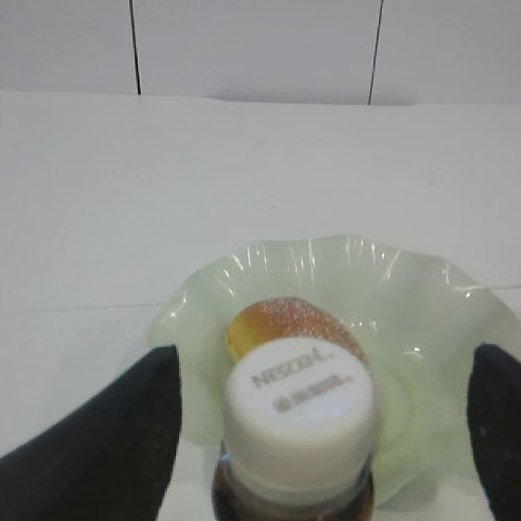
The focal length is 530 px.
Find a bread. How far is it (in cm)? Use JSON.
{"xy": [288, 327], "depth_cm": 28.9}
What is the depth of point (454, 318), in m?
0.35
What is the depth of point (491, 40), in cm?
95.3
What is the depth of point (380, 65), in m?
0.94
